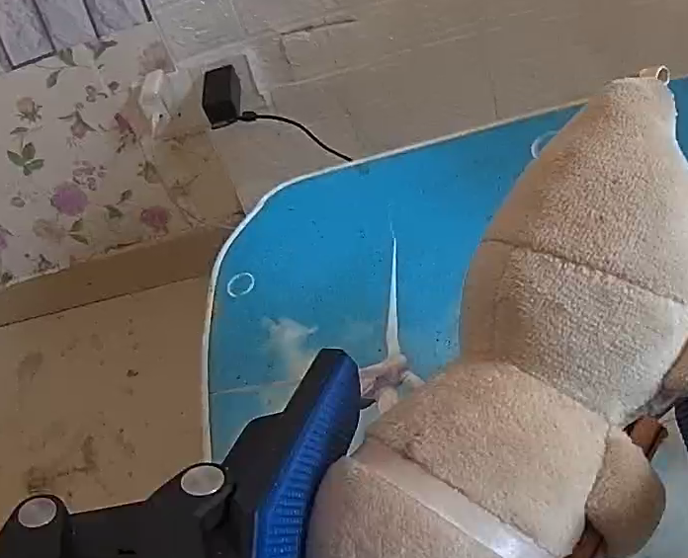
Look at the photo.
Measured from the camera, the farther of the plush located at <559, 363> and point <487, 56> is point <487, 56>.
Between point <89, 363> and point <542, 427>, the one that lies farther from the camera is point <89, 363>.
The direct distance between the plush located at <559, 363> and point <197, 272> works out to 94 cm.
